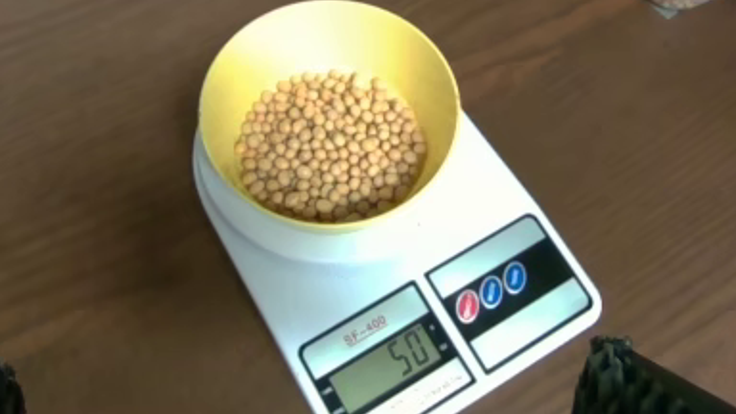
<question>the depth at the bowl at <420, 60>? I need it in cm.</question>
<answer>30.6 cm</answer>
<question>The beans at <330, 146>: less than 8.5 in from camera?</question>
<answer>no</answer>
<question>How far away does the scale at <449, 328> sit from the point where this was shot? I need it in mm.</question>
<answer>316 mm</answer>
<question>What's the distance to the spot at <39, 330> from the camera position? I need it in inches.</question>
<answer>12.4 in</answer>
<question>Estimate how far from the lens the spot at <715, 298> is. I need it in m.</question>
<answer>0.348 m</answer>
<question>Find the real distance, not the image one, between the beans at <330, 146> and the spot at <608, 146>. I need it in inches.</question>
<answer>6.9 in</answer>
